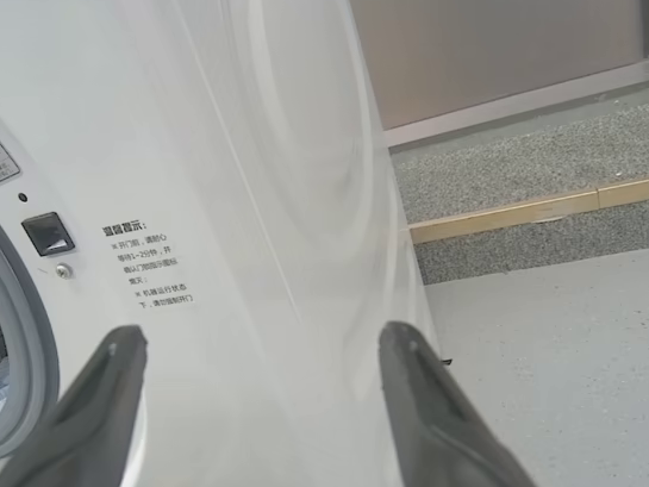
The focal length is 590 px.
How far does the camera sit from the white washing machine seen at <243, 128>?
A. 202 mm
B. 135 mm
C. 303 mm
C. 303 mm
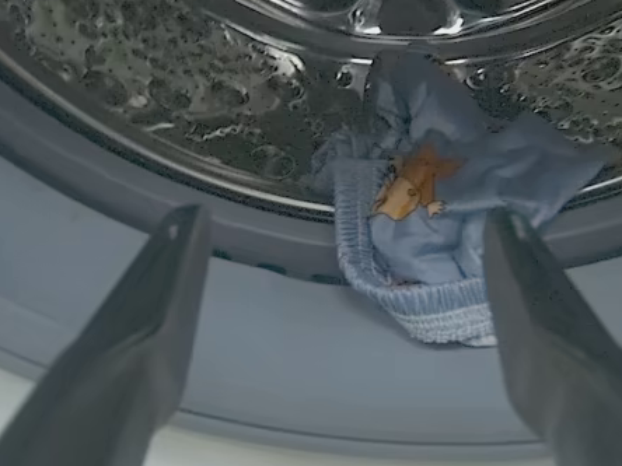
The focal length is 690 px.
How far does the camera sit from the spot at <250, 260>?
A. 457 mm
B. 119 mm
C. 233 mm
C. 233 mm
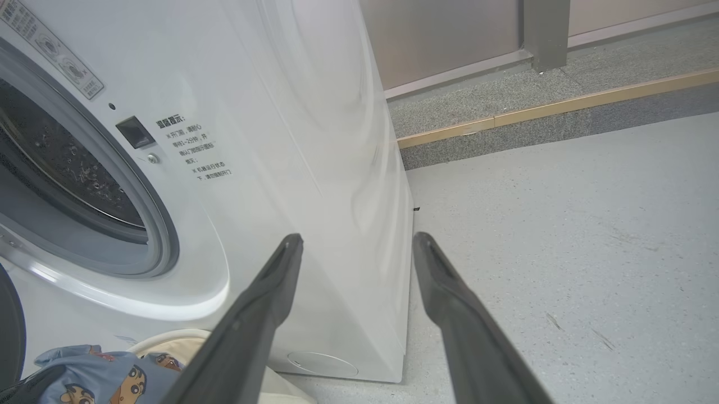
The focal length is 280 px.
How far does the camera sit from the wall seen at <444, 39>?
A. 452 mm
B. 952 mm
B. 952 mm
